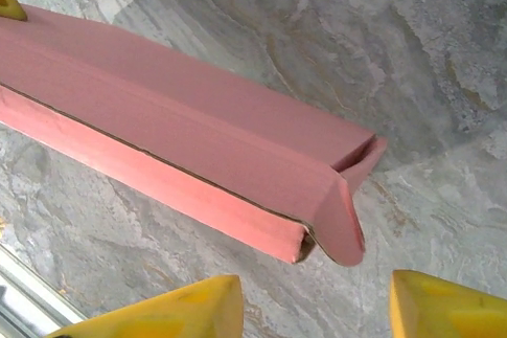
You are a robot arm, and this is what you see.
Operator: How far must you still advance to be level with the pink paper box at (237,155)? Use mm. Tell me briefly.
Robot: 25 mm more.
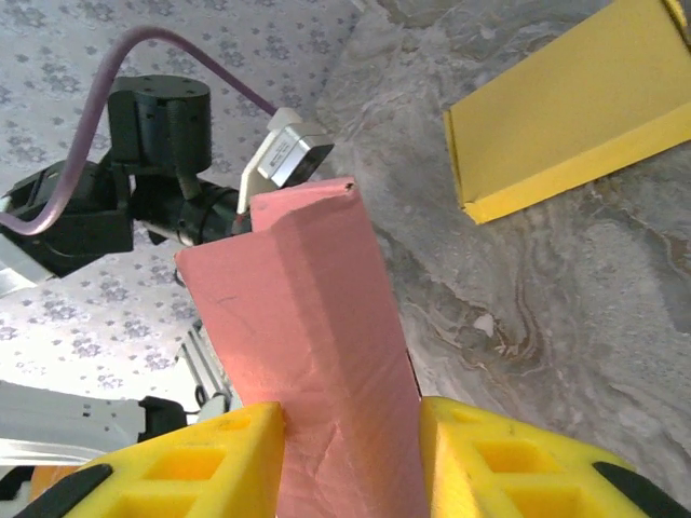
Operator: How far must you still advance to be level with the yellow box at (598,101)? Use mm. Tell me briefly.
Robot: 286 mm more.
